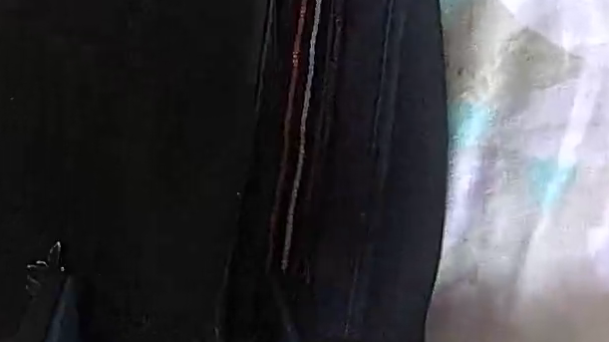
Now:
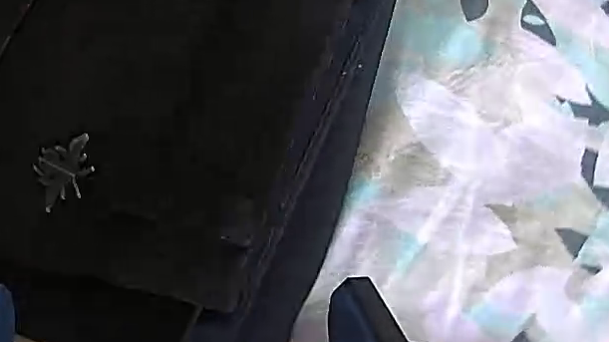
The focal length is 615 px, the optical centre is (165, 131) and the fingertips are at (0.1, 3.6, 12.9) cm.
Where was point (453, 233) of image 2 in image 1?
[605, 139]
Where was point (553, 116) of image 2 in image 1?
out of view
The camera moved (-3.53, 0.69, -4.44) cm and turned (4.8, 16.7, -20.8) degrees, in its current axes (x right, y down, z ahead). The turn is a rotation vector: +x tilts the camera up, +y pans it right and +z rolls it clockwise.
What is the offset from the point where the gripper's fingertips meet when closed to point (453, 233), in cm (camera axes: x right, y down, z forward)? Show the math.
Match in image 1: (605, 139)
Lens distortion: too large to triangulate
Estimated depth ≈ 16.9 cm
Right of the camera ≈ 8.7 cm
Down from the camera ≈ 3.1 cm
Offset = (right, down, depth) − fingertips = (8.7, 3.1, 16.9) − (0.1, 3.6, 12.9) = (8.6, -0.5, 4.0) cm
Between the fingers? no
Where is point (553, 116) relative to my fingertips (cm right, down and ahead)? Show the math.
Match in image 1: out of view, so can't triangulate
Estimated depth ≈ 17.7 cm
Right of the camera ≈ 13.1 cm
Down from the camera ≈ -0.5 cm
Offset = (right, down, depth) − fingertips = (13.1, -0.5, 17.7) − (0.1, 3.6, 12.9) = (13.0, -4.1, 4.8) cm
Between the fingers? no
